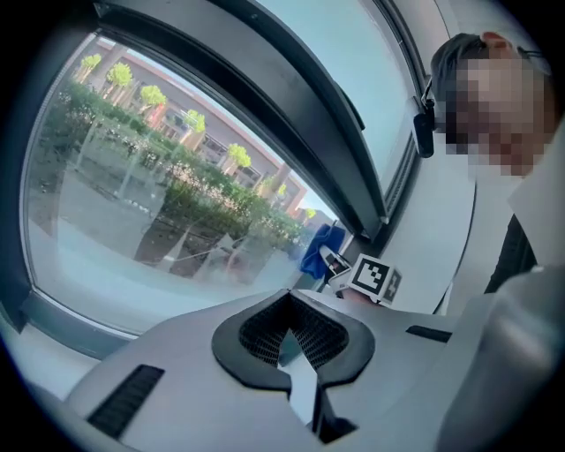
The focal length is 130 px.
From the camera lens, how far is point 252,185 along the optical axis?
27.0cm

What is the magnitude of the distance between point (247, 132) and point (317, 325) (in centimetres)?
27.8

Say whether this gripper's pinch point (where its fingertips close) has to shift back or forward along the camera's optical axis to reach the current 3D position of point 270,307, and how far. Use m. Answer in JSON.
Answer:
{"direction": "back", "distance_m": 0.030}

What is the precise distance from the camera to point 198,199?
22.9 cm

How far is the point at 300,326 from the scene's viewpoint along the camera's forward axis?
0.086 meters

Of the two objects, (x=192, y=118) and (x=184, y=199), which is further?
(x=184, y=199)

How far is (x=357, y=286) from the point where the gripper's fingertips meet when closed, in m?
0.155

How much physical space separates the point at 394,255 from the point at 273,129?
1.741 ft

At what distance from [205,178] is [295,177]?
19.0cm

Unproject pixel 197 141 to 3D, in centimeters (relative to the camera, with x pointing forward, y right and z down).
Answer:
(18.1, -14.9, -14.1)

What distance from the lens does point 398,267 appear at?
14.53 inches

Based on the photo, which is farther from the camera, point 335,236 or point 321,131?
point 335,236

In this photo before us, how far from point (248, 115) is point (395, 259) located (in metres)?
0.580

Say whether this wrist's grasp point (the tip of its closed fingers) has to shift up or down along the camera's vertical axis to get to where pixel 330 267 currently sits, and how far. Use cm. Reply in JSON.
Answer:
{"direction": "down", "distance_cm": 4.0}

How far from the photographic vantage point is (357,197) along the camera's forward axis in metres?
0.283

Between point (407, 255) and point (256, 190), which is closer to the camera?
point (256, 190)

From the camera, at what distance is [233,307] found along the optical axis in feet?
0.239

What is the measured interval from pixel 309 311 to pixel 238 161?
0.257 meters

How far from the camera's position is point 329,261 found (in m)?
0.285

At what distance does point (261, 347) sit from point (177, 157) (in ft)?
0.916

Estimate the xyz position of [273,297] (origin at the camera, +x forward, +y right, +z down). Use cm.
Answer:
(9.2, -0.9, 5.4)

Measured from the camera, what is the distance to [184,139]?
16.9cm

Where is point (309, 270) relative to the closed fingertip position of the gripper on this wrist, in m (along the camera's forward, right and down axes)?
(0.225, 0.056, 0.067)

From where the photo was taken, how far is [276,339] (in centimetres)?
8.3

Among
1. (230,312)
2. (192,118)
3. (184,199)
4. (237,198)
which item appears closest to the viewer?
(230,312)

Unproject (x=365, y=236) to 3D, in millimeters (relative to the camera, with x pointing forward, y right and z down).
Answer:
(463, 308, 43)

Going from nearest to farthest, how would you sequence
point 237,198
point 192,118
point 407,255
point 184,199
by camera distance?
point 192,118
point 184,199
point 237,198
point 407,255
